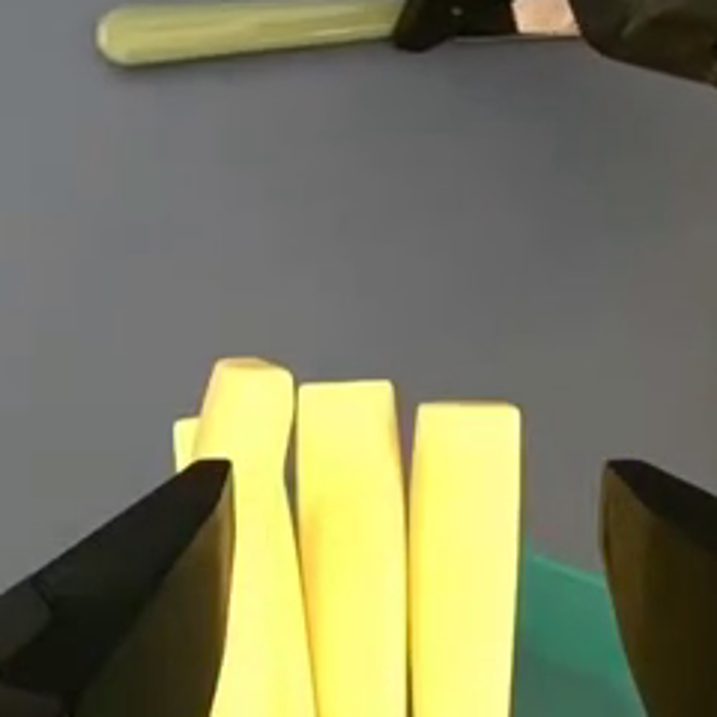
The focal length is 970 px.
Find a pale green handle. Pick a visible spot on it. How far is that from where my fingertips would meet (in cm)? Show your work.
Where the fingertips would meet: pixel (415, 498), depth ≈ 11.0 cm
Pale green handle: pixel (153, 34), depth ≈ 28.7 cm
Forward = object depth - fingertip depth = 28.7 - 11.0 = 17.7 cm
Right of the fingertips ≈ -6.1 cm
Down from the fingertips ≈ -10.7 cm
Total distance = sqrt(forward^2 + right^2 + down^2) = sqrt(17.7^2 + (-6.1)^2 + (-10.7)^2) = 21.6 cm
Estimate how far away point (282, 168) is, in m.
0.285
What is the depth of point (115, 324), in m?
0.264
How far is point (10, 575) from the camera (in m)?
0.238
